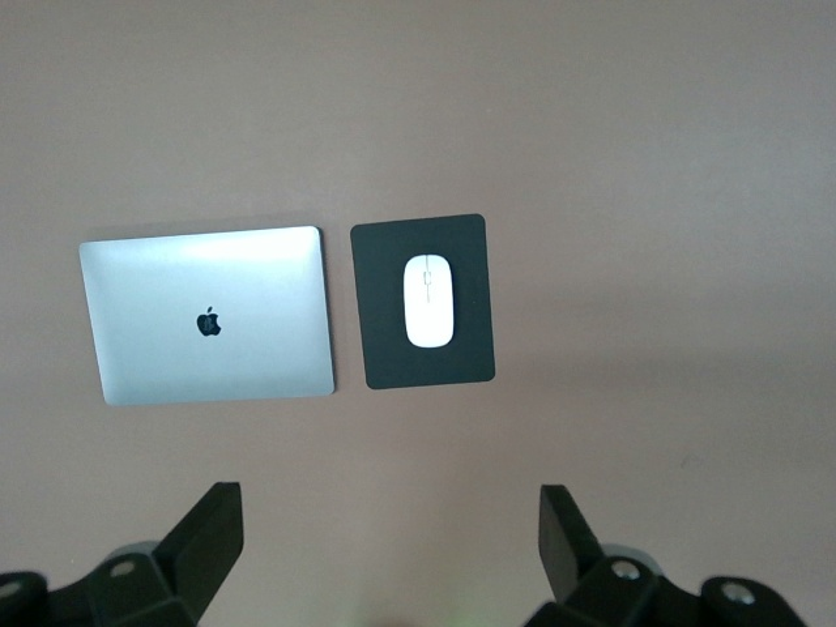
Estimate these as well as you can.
1. In a photo editor, should I drag the silver laptop right or left to bring it horizontally closer to the white mouse?
right
2. If someone named the wrong side of the silver laptop for the white mouse from the camera's view, which side would a correction say: left or right?
right
3. Suppose the white mouse gets the label 'smaller item' and the silver laptop gets 'larger item'. Is that labeling mistaken?
no
